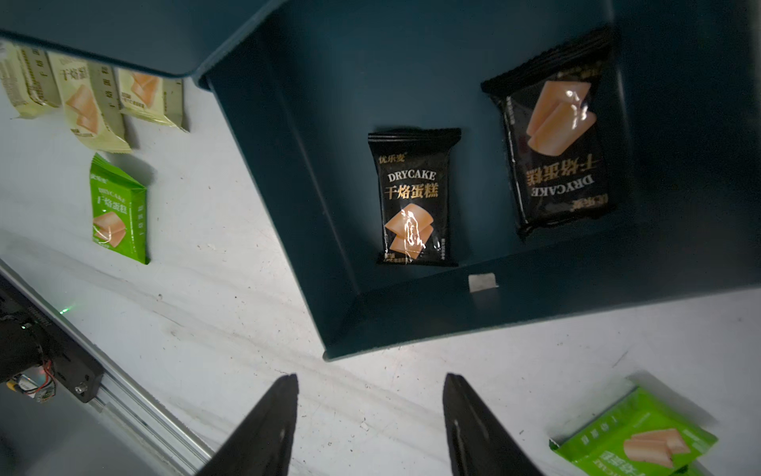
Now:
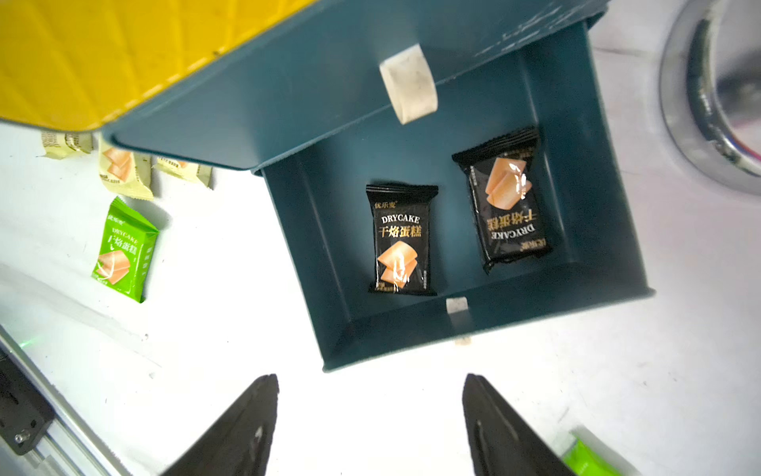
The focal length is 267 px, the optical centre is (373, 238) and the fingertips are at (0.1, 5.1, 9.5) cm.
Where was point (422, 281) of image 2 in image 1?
[440, 250]
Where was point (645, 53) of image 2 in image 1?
out of view
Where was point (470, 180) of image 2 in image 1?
[506, 117]
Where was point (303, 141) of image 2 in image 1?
[247, 19]
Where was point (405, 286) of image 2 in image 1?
[419, 256]
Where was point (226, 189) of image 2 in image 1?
[206, 132]
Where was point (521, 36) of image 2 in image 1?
out of view
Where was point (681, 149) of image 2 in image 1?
out of view
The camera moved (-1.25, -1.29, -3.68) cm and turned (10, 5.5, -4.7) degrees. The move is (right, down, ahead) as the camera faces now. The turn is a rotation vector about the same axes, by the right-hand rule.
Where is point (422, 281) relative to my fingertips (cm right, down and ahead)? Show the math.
In image 1: (440, 250)
Lens distortion: small, but non-square pixels can throw off triangulation
Estimated depth ≈ 20.8 cm
Right of the camera ≈ 3.9 cm
Down from the camera ≈ 3.1 cm
From the fingertips = (right, down, depth) - fingertips = (3.9, 3.1, 20.8) - (0.1, 5.1, 9.5) = (3.8, -2.0, 11.3) cm
Between the fingers? no
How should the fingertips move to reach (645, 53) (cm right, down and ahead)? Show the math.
In image 1: out of view, so can't triangulate
Estimated depth ≈ 17.9 cm
Right of the camera ≈ 18.3 cm
Down from the camera ≈ -11.6 cm
From the fingertips = (right, down, depth) - fingertips = (18.3, -11.6, 17.9) - (0.1, 5.1, 9.5) = (18.2, -16.7, 8.4) cm
Between the fingers? no
